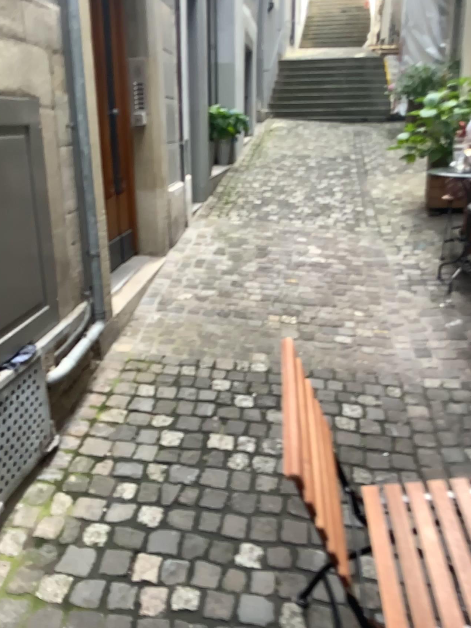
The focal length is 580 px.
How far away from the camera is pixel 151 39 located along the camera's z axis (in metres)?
3.80

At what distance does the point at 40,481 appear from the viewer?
2038 mm

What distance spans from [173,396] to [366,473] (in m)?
0.90

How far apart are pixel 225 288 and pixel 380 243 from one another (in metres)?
1.58

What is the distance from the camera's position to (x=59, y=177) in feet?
7.51

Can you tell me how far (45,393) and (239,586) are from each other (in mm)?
982

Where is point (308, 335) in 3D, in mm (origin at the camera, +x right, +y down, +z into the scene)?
(400, 116, 3180)

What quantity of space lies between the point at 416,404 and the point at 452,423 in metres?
0.18

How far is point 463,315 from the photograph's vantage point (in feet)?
11.2

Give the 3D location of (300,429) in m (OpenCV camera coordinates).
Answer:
(0.12, 0.22, 1.11)

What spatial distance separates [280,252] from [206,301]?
3.69 ft

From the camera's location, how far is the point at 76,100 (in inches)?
95.5

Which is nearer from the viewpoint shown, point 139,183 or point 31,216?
point 31,216

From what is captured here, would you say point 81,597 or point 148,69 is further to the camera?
point 148,69

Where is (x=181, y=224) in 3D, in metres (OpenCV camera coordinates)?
(-0.43, -0.70, 4.53)

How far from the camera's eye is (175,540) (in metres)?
1.85

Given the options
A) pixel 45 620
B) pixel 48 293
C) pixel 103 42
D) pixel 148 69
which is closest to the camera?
pixel 45 620

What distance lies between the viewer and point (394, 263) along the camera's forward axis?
4.26m

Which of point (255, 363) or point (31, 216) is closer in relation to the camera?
point (31, 216)

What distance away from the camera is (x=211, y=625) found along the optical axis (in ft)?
5.20

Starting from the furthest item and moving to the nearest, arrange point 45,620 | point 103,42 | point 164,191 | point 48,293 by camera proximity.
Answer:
point 164,191
point 103,42
point 48,293
point 45,620

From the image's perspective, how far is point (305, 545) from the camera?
1.86 meters

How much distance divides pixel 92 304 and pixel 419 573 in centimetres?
187
